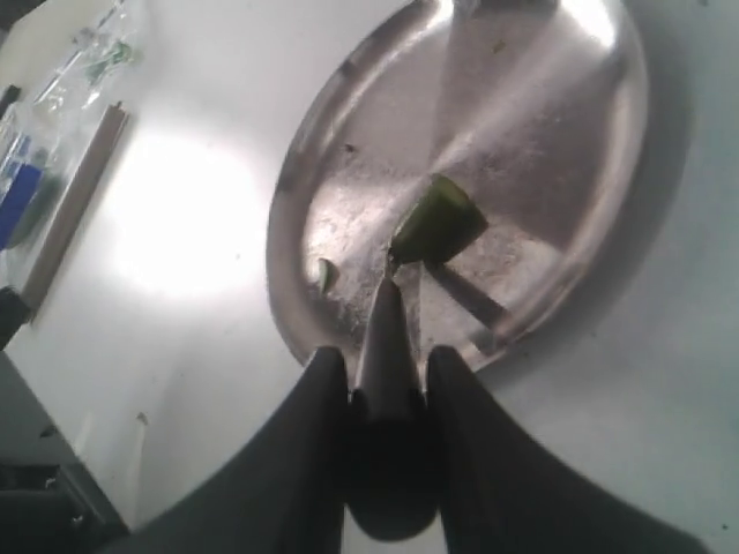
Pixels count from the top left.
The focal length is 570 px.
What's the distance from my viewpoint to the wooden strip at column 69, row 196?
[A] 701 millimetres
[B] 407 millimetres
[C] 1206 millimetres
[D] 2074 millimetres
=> [A] 701 millimetres
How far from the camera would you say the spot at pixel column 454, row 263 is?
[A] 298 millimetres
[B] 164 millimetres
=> [A] 298 millimetres
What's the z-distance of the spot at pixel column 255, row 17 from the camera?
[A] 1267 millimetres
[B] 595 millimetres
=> [B] 595 millimetres
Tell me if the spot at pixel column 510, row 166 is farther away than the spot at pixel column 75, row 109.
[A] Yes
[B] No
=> [B] No
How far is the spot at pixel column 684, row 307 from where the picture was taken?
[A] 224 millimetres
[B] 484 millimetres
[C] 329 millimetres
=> [A] 224 millimetres
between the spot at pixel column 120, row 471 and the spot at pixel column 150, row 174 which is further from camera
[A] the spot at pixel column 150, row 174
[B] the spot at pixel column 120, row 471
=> [A] the spot at pixel column 150, row 174
